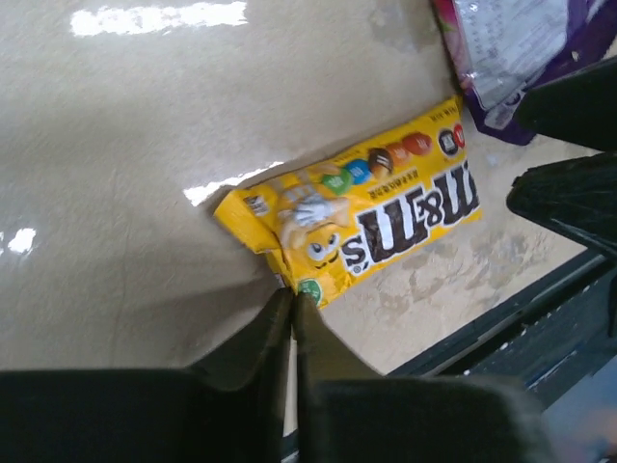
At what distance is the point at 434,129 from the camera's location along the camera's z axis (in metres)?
0.164

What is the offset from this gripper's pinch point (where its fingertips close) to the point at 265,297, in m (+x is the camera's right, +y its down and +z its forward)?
(-0.013, 0.003, 0.014)

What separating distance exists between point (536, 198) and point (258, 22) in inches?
4.11

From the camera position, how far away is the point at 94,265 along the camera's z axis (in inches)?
4.88

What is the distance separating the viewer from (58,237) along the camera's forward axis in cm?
11.6

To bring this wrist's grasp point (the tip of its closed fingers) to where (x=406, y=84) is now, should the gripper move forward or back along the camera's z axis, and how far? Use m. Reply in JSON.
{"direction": "forward", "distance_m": 0.019}

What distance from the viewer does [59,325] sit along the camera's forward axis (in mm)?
124

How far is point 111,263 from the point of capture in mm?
127

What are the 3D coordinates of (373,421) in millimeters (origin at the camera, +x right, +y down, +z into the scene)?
(5, 16, 31)

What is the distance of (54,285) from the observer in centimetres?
12.0

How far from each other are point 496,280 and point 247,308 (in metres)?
0.181

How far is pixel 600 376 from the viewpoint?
40.5 centimetres

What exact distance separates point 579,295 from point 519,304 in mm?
85

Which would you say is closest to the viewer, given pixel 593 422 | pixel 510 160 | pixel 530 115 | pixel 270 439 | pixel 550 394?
pixel 270 439

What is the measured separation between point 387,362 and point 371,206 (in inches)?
4.47

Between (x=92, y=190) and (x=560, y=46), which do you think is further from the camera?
(x=560, y=46)

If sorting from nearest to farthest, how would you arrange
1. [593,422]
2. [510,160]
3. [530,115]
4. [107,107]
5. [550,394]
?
[107,107], [530,115], [510,160], [550,394], [593,422]

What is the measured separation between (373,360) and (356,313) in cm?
3.7

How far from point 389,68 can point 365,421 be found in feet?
0.517

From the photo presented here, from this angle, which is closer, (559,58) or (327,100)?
(327,100)

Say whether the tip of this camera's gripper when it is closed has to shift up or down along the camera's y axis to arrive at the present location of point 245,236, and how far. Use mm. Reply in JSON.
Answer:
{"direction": "up", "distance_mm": 24}

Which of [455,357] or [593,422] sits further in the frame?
[593,422]

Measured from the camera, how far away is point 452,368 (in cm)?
26.0

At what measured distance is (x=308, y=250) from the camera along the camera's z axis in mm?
140

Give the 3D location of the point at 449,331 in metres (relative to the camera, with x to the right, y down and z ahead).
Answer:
(0.088, 0.063, 0.245)

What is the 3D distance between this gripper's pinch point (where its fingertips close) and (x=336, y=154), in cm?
6.2

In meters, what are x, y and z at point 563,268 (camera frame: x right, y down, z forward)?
(0.203, 0.028, 0.303)
